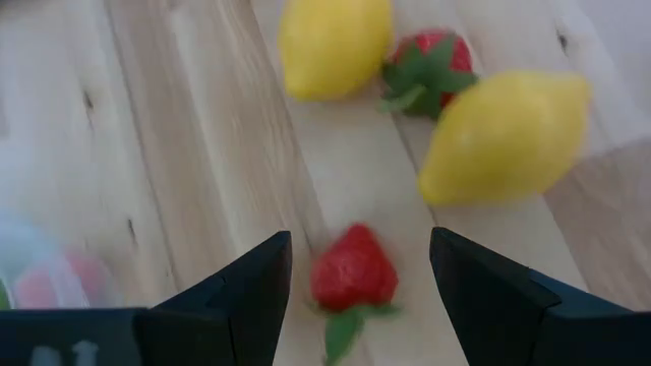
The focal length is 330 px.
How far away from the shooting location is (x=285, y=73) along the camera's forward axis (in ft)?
0.418

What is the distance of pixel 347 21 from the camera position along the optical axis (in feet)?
0.381

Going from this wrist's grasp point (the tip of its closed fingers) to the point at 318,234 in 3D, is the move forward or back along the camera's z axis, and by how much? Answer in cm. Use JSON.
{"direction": "forward", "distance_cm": 3.6}

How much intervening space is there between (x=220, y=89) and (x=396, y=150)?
9.2 centimetres

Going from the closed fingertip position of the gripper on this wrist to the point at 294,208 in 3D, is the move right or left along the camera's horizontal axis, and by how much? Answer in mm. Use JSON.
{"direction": "left", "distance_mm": 26}

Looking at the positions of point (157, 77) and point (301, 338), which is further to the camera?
point (157, 77)

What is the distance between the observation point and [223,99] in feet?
0.536

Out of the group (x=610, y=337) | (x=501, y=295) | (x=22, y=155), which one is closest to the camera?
(x=610, y=337)

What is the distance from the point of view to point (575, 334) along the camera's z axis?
1.99 inches

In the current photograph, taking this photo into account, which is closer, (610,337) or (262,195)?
(610,337)

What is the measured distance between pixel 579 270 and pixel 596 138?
0.173 ft

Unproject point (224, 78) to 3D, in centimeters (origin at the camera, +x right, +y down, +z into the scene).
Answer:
(-5.3, -5.4, 16.5)

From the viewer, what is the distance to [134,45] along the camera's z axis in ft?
0.584

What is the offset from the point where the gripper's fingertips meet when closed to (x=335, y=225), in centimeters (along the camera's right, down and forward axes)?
(-0.7, -0.2, 3.5)

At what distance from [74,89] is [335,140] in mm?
152

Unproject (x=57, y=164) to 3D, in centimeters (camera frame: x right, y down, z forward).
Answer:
(-14.7, -1.2, 17.7)

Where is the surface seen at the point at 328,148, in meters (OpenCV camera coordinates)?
(0.000, -0.017, 0.150)

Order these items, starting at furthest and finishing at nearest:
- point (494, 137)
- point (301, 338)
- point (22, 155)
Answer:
1. point (22, 155)
2. point (301, 338)
3. point (494, 137)

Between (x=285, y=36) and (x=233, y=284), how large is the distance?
9.7 centimetres

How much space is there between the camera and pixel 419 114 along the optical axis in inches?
5.34

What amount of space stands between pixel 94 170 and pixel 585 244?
0.229 metres

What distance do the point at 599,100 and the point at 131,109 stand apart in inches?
8.57

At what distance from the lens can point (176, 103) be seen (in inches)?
6.61

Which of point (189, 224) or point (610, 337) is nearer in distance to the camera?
point (610, 337)

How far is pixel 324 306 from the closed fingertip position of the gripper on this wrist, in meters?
0.025

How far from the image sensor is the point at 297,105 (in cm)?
15.6

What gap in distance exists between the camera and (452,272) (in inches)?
3.54
